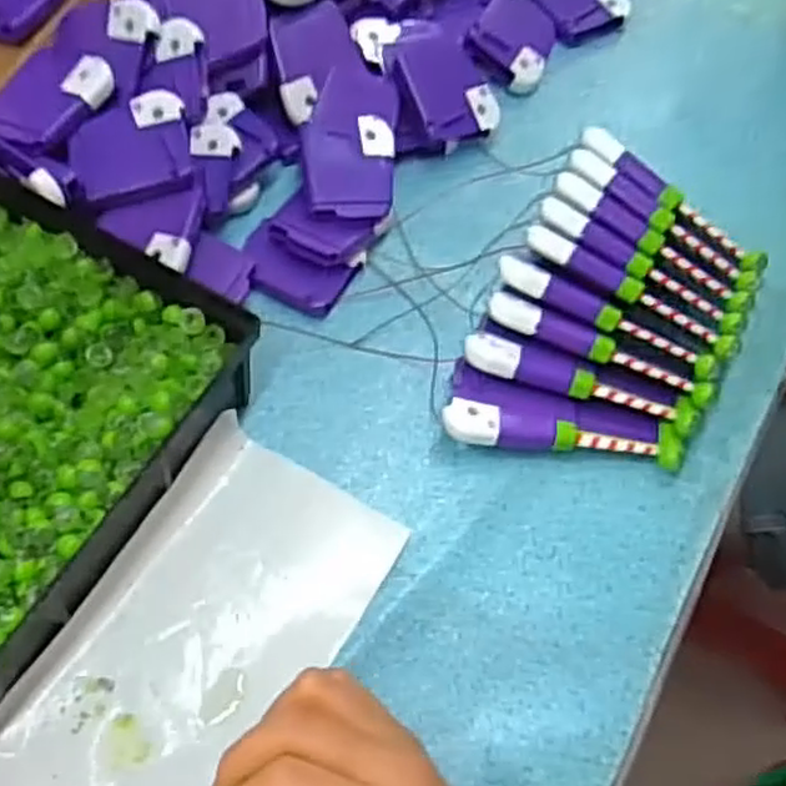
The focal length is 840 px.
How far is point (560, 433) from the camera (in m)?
0.413
